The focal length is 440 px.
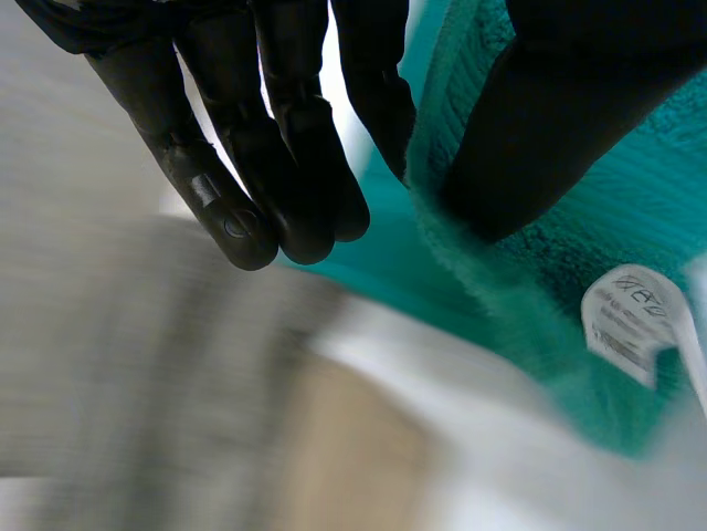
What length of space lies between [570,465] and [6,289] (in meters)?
0.59

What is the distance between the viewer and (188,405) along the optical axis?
29.5cm

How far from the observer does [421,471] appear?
0.702 ft

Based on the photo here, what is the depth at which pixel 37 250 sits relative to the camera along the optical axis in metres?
0.51

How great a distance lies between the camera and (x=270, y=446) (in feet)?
0.86

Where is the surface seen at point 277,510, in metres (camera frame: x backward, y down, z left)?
(-0.246, 0.138, 0.044)

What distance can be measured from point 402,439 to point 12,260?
0.51m

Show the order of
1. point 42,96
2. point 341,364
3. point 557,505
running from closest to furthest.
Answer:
point 557,505 → point 341,364 → point 42,96

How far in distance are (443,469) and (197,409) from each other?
17.1 centimetres

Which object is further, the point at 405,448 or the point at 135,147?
the point at 135,147

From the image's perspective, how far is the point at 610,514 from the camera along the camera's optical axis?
16.9cm

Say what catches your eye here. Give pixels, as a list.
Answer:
- white label [630, 326]

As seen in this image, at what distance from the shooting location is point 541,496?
184 mm

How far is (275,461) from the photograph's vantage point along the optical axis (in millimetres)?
258

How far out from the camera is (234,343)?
0.31 m

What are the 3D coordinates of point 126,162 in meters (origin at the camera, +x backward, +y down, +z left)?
(-0.551, -0.137, 0.292)

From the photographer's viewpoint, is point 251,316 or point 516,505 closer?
point 516,505

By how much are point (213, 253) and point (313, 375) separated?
6.23 inches
